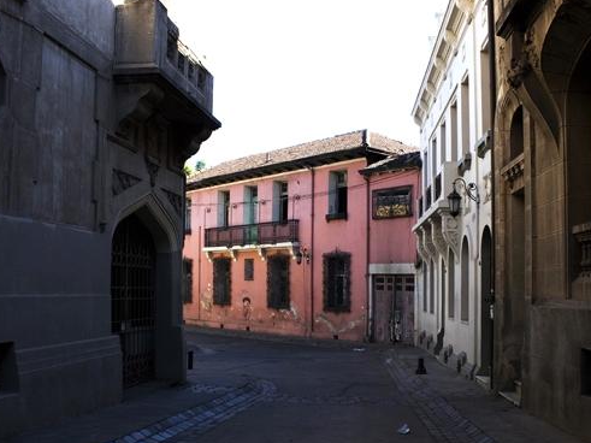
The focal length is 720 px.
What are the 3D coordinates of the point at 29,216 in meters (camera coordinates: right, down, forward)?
(-3.17, -0.06, 8.70)

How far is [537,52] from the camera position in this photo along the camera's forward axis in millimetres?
9260

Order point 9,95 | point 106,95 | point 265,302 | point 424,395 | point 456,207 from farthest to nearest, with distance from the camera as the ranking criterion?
point 265,302
point 456,207
point 424,395
point 106,95
point 9,95

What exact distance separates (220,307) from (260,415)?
2735 cm

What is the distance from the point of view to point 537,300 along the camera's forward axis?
32.7 ft

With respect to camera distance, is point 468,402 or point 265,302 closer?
point 468,402

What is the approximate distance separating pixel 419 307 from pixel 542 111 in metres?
17.5

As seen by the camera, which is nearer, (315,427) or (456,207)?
(315,427)

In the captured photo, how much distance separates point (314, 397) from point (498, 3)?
7623 mm

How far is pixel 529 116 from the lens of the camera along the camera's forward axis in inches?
402

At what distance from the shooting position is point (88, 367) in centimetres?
997

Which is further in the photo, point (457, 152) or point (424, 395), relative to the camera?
point (457, 152)

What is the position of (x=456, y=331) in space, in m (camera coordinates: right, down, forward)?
(3.98, 2.72, 17.64)

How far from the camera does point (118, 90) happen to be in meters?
11.1

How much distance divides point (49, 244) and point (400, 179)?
2062cm

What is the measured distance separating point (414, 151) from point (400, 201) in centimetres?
408

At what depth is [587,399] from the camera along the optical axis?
7.92 metres

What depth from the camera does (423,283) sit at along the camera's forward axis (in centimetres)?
2548

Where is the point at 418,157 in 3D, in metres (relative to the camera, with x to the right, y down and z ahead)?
(4.70, -2.46, 27.46)

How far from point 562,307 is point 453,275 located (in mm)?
10449

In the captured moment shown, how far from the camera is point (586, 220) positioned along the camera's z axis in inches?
347

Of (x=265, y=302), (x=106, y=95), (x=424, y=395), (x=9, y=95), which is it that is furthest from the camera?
(x=265, y=302)

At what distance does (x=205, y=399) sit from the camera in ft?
38.6
